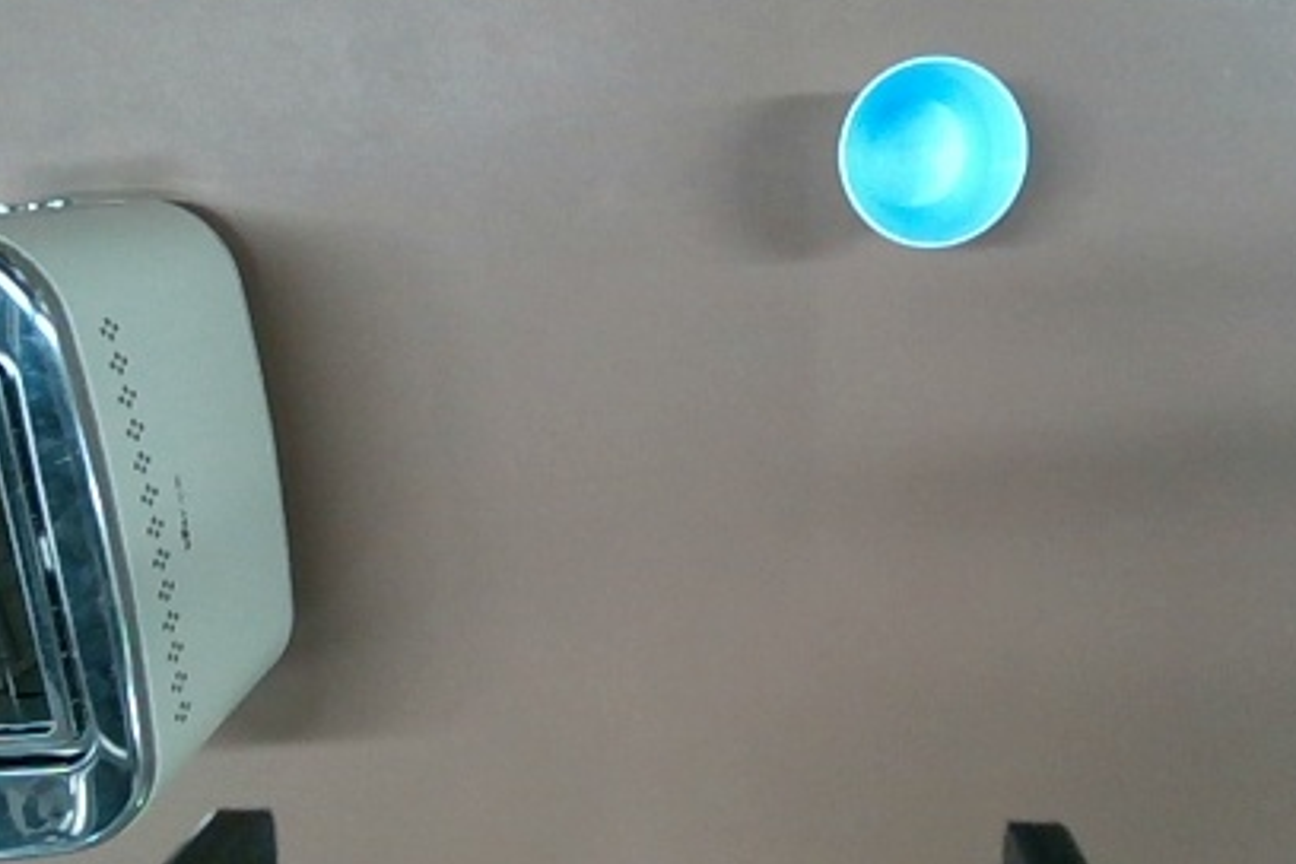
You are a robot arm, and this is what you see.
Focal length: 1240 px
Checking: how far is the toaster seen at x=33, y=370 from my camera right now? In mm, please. 437
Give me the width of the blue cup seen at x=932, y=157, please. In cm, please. 8.6
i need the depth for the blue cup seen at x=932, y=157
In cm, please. 57.7
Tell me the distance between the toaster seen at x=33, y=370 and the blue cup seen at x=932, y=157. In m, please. 0.387
